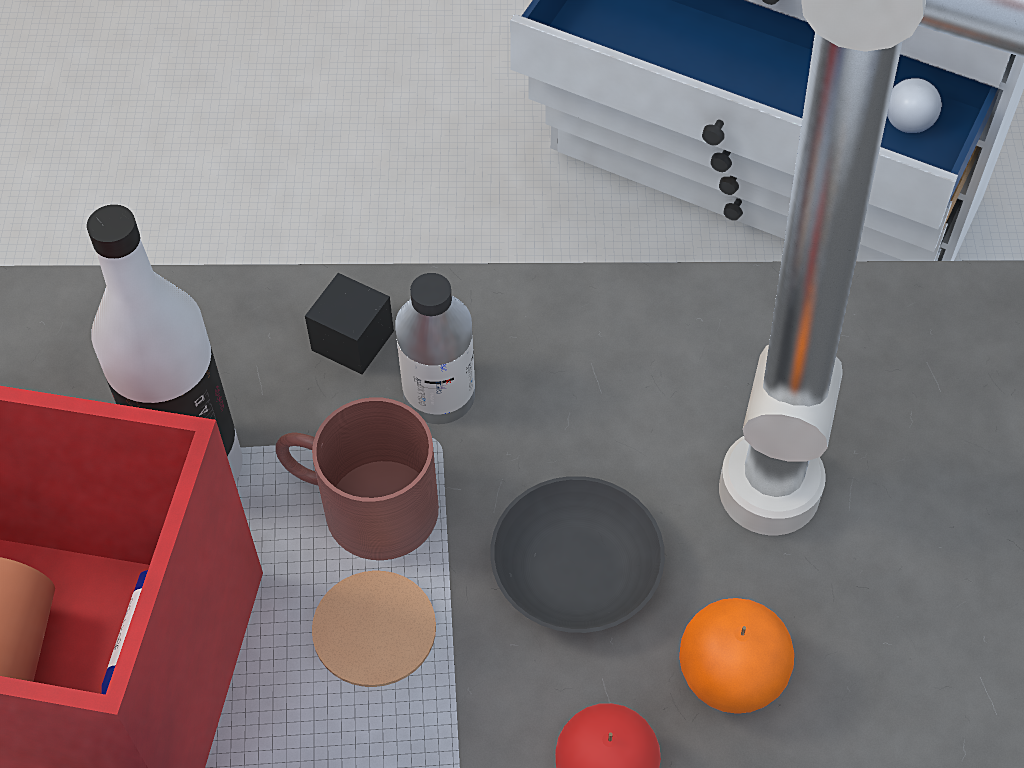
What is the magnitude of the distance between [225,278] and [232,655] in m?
0.35

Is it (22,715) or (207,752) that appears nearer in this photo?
(22,715)

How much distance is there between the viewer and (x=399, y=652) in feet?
3.82

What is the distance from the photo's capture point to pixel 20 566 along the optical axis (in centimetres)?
112.6

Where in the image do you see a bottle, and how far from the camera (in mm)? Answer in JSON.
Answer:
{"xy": [436, 351], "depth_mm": 1192}

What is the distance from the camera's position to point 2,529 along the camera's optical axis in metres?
1.20

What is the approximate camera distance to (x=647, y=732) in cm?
108.0

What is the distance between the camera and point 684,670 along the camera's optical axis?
1.12 m

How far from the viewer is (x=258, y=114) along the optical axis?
2.46 metres

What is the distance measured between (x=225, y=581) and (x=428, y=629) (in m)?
0.16

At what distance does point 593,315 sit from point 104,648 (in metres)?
0.47

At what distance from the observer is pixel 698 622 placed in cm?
111.7

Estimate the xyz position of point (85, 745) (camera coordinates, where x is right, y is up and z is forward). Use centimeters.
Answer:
(-25.9, -21.9, 97.4)

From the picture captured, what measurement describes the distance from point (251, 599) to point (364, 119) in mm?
1388

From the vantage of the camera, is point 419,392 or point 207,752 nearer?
point 207,752

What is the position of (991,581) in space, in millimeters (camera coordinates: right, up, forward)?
(358, -148, 1199)

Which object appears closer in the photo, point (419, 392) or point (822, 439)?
point (822, 439)

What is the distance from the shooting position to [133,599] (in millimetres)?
1152
